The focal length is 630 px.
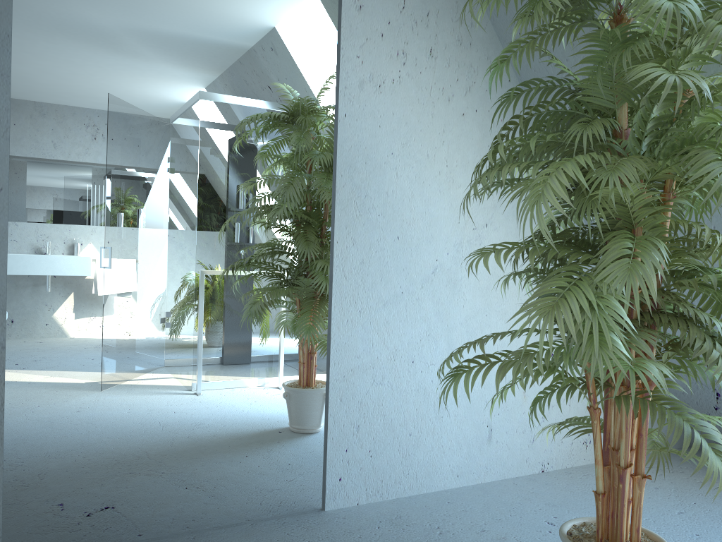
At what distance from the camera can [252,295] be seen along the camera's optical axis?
7.51 ft

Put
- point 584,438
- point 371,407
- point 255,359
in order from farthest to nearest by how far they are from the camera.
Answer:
point 584,438, point 371,407, point 255,359

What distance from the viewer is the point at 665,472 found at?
3.04 metres

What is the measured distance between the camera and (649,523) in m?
2.43

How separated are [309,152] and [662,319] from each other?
137 cm

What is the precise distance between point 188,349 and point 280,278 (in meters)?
0.42

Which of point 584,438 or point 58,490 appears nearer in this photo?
point 58,490

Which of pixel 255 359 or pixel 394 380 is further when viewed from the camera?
pixel 394 380

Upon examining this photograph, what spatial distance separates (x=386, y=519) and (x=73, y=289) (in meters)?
1.40

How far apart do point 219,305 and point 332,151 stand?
0.73 meters

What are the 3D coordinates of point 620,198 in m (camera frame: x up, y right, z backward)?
(0.17, 0.61, -1.48)

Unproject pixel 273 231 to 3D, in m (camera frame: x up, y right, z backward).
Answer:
(0.14, -0.32, -2.31)

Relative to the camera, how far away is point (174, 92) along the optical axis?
213 cm

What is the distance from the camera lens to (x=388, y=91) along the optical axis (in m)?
2.50

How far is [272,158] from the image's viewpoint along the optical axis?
2303 millimetres

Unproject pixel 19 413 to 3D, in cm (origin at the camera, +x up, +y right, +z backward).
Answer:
(-44, -106, -195)

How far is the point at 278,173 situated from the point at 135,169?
505mm

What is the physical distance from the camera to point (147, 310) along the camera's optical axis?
2.12 metres

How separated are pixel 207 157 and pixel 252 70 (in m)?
0.36

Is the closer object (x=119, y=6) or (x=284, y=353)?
(x=119, y=6)

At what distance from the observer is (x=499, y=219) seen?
2794 millimetres

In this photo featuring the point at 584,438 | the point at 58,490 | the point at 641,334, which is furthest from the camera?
the point at 584,438

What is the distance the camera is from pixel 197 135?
2.17 m
